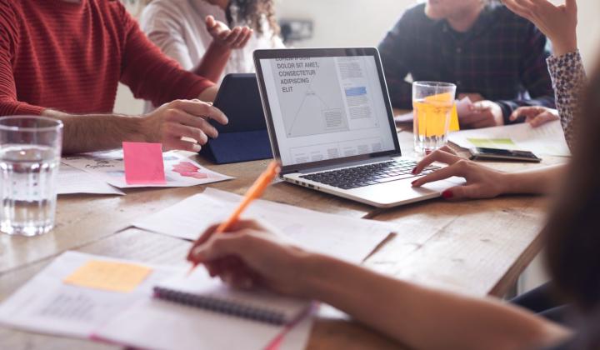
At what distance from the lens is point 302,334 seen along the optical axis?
0.59m

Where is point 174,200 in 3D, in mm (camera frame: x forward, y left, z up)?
(1020, 213, -43)

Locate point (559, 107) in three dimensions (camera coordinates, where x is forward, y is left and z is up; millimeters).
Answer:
(1354, -584, 153)

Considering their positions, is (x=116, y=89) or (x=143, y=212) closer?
(x=143, y=212)

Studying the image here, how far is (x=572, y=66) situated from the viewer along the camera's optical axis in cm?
136

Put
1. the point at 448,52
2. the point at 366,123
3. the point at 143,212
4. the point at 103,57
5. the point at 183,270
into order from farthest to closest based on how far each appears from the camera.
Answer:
the point at 448,52
the point at 103,57
the point at 366,123
the point at 143,212
the point at 183,270

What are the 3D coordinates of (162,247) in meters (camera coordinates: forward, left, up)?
(0.81, 0.18, -0.10)

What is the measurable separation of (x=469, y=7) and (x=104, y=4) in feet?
4.46

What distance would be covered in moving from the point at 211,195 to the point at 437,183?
425mm

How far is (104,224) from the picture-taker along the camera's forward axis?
0.88 m

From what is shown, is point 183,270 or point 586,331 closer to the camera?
point 586,331

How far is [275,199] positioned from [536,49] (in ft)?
5.45

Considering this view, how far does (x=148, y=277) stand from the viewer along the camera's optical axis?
690 mm

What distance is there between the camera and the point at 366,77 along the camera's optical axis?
134 cm

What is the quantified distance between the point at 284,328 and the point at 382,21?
2.95 meters

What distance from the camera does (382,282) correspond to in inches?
24.2

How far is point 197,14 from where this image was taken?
7.98 ft

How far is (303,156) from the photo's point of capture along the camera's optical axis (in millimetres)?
1172

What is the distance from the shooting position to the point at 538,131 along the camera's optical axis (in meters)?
1.74

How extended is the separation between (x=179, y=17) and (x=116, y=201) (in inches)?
59.5

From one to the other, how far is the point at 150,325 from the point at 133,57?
1539 millimetres

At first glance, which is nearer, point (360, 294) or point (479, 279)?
point (360, 294)

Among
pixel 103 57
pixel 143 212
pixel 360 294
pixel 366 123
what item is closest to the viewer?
pixel 360 294
